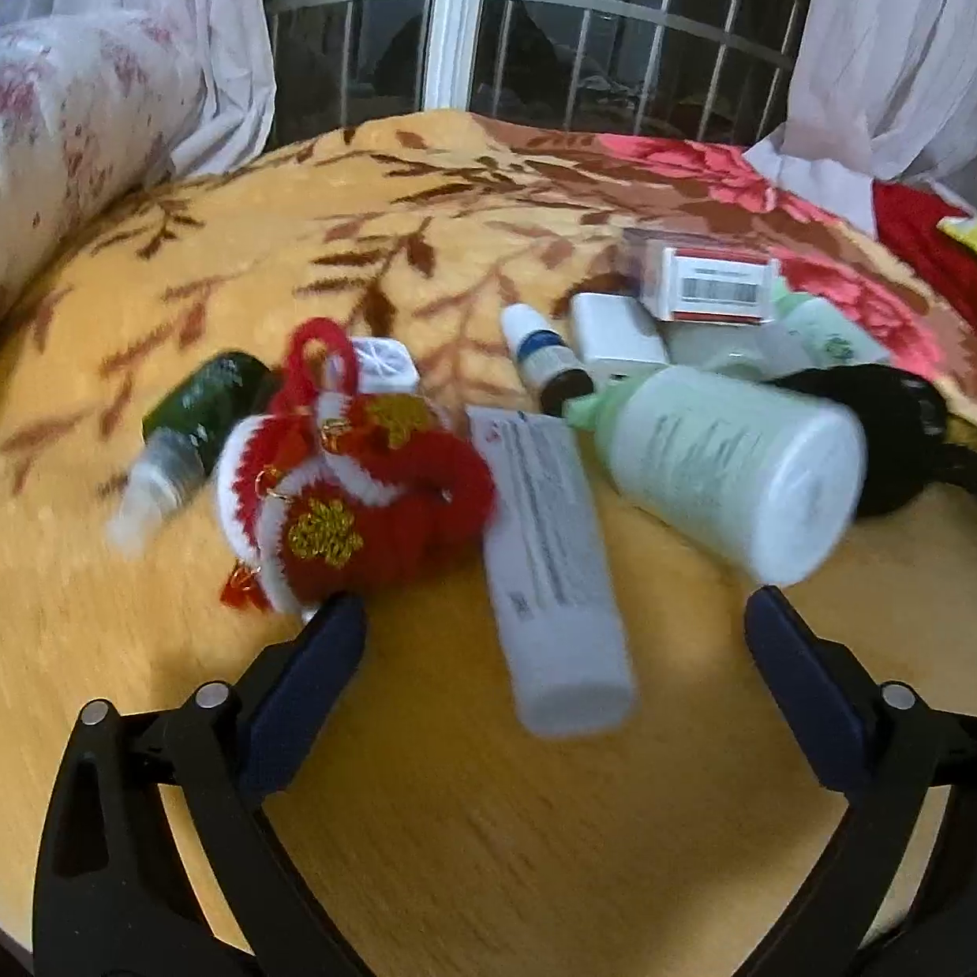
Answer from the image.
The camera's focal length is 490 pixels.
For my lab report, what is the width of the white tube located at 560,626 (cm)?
~2.6 cm
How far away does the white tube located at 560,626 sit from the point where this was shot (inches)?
~3.4 in
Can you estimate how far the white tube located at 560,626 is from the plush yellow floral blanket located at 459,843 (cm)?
~4.8 cm
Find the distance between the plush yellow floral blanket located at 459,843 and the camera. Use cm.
~6.9 cm
